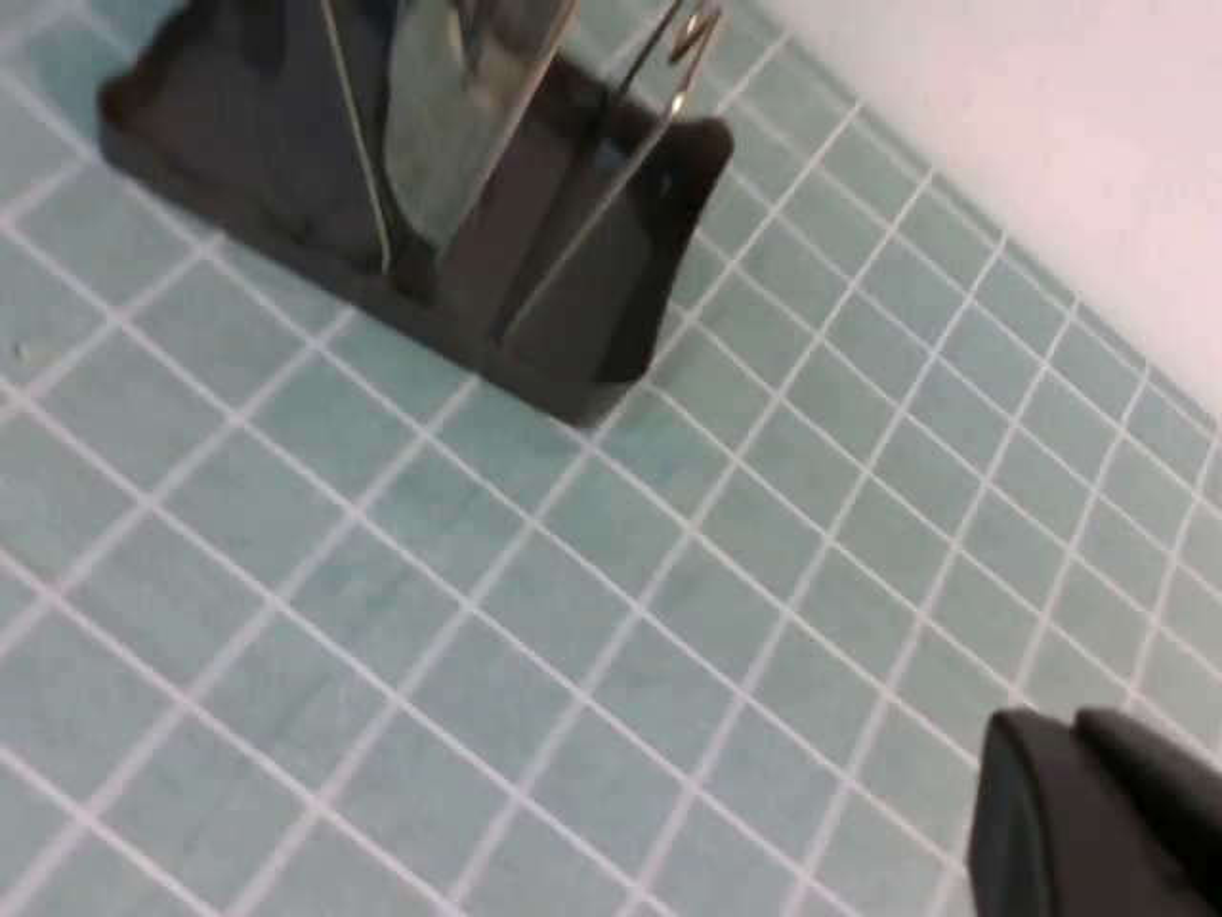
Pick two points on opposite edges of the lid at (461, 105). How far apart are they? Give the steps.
Real size: about 3.8 cm
Edge pixels: (389, 69), (515, 132)
Apparent size = sqrt((515 - 389)^2 + (132 - 69)^2) = 141 px
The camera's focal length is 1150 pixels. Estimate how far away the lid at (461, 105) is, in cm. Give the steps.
Depth = focal length * real size / apparent size = 1150 * 3.8 / 141 = 31.0 cm
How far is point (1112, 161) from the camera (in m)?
0.532
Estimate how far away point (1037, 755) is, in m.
0.104
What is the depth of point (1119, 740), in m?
0.106
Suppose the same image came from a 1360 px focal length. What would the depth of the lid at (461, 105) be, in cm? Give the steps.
Depth = focal length * real size / apparent size = 1360 * 3.8 / 141 = 36.7 cm
